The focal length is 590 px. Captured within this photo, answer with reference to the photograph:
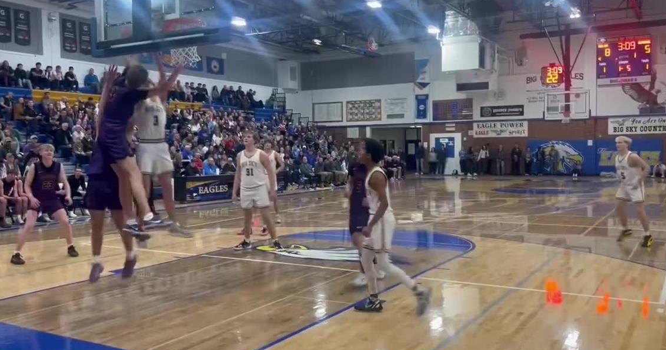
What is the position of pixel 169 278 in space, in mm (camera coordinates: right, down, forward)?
(-2128, 1350, 7700)

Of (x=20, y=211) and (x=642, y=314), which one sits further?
(x=20, y=211)

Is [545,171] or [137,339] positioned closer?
[137,339]

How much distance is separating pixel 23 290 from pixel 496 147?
28.9 metres

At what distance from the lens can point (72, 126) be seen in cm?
1864

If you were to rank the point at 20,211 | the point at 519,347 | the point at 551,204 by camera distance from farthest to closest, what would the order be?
1. the point at 551,204
2. the point at 20,211
3. the point at 519,347

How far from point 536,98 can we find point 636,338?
28102 millimetres

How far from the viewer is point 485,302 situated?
6.29 metres

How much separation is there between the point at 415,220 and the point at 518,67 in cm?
2101

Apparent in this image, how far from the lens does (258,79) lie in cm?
3548

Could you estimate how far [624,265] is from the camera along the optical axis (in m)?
8.16

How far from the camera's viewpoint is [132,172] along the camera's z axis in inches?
209

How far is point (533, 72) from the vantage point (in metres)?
31.2

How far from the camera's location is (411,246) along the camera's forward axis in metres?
10.0

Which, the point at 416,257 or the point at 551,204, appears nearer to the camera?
the point at 416,257

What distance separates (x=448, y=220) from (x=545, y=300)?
23.7 ft

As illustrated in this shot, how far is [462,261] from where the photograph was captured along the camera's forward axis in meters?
8.60

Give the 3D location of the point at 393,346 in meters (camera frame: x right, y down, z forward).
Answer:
(0.50, 1.43, 4.93)

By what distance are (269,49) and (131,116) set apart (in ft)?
103

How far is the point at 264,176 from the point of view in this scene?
9.82m

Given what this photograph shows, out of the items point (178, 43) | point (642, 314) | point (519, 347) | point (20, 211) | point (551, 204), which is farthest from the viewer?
point (551, 204)

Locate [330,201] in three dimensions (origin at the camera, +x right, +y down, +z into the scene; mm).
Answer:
(-95, 841, 19063)

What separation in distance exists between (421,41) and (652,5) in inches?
462
